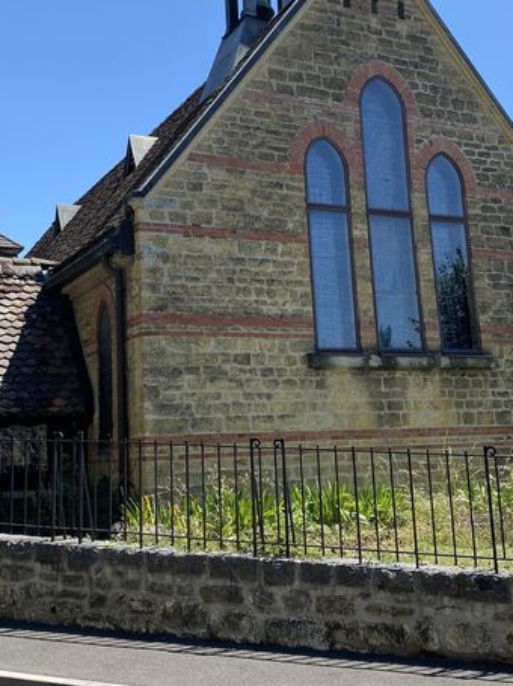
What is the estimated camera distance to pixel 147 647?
26.5 feet

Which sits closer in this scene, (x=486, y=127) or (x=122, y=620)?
(x=122, y=620)

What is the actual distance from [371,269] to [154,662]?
8510 mm

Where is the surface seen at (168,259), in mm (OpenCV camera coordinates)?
(-1300, -1236, 12897)

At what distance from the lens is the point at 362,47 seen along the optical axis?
15119 millimetres

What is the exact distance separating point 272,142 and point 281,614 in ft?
26.9

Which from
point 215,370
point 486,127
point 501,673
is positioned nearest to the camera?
point 501,673

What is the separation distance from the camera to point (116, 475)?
1302cm

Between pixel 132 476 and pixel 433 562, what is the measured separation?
5.56 m

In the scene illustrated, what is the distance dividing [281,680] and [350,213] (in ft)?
29.5

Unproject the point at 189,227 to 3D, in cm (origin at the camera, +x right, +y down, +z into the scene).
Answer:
(-101, -174, 1314)

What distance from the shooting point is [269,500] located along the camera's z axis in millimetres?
12154

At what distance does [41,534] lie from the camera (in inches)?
381

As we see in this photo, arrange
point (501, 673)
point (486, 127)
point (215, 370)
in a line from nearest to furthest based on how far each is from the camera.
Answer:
point (501, 673) → point (215, 370) → point (486, 127)

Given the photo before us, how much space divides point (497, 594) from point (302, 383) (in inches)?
251

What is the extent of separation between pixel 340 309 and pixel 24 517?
6.69 metres

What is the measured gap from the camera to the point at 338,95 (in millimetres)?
14793

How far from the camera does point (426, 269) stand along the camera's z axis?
15.1 m

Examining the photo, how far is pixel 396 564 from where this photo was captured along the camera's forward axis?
791cm

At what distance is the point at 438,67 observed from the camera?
15864 millimetres

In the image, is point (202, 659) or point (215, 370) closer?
point (202, 659)

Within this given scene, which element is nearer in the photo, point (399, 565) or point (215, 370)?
point (399, 565)

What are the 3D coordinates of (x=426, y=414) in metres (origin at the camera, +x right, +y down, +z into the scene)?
(2.74, 1.14, 14.50)
